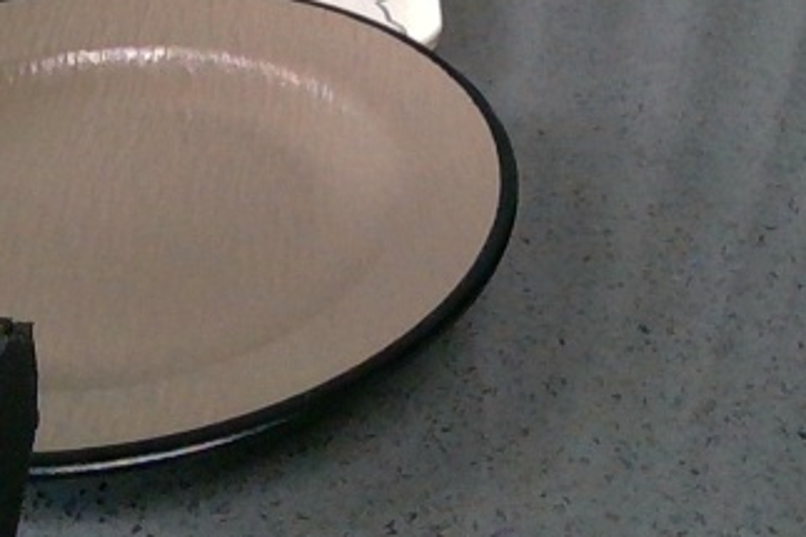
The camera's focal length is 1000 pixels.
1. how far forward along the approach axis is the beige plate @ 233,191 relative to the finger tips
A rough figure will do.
18 cm
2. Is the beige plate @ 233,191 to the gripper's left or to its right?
left
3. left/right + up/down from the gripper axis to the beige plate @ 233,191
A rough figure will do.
left by 4 cm, down by 10 cm
